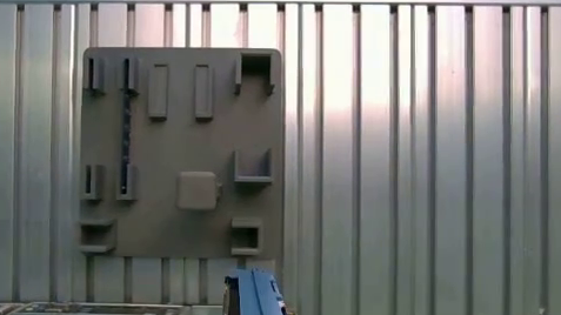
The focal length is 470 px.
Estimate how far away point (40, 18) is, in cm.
49.0
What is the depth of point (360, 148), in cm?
48.8
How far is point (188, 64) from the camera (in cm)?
48.0
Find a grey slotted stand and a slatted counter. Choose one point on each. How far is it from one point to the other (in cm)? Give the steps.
Grey slotted stand: pixel (179, 151), depth ≈ 48.1 cm
Slatted counter: pixel (420, 194), depth ≈ 48.6 cm
Offset across the image ≈ 25.5 cm
Depth offset = 48.6 - 48.1 = 0.5 cm
Total distance = √(offset across the image² + depth offset²) = √(25.5² + 0.5²) = 25.5 cm
